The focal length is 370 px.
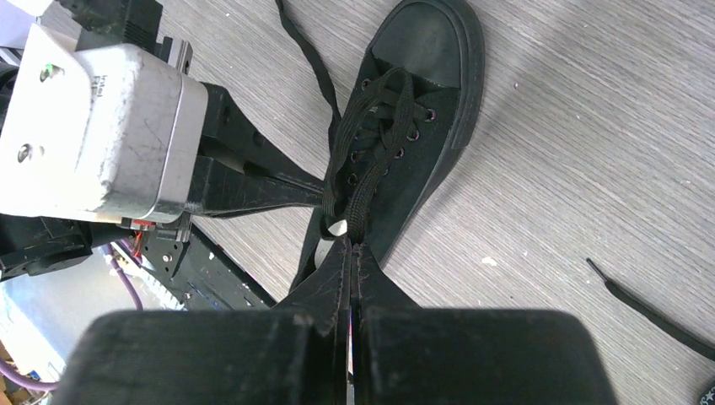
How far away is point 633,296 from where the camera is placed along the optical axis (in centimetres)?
24.7

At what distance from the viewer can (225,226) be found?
0.401 metres

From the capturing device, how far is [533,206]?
0.858 ft

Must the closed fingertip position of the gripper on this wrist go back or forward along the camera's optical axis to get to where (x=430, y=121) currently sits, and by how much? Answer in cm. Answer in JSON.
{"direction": "forward", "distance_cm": 9.0}

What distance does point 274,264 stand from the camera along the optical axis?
0.383 m

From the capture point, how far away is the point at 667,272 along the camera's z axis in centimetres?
23.6

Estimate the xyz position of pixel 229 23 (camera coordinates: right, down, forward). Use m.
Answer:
(-0.120, -0.167, 0.334)

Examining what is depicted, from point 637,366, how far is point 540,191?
143 millimetres

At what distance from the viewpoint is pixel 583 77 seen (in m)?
0.230

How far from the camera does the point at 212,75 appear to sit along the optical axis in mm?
358

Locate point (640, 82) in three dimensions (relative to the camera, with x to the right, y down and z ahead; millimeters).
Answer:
(171, -74, 219)

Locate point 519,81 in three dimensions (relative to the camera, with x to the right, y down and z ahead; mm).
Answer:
(109, -83, 246)

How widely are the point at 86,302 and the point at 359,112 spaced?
0.592 metres

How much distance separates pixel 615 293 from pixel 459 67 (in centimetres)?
18.7

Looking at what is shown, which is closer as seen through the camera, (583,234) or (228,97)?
(228,97)

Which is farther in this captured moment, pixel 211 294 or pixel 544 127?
pixel 211 294

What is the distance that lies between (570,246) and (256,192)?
0.714ft

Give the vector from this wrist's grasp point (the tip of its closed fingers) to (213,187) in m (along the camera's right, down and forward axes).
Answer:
(-0.058, -0.024, 0.003)

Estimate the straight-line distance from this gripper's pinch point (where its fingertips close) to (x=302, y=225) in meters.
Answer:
0.212

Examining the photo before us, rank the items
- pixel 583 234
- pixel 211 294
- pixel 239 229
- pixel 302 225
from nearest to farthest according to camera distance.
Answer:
pixel 583 234
pixel 302 225
pixel 239 229
pixel 211 294

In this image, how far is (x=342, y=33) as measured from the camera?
29.1cm

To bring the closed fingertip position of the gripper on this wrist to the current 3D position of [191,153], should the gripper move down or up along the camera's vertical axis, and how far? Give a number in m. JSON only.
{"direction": "up", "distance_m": 0.036}

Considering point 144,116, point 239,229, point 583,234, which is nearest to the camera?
point 144,116

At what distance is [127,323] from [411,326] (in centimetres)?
2.6

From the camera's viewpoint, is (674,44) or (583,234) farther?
(583,234)

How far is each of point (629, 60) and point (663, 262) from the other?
0.431ft

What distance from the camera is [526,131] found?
0.252m
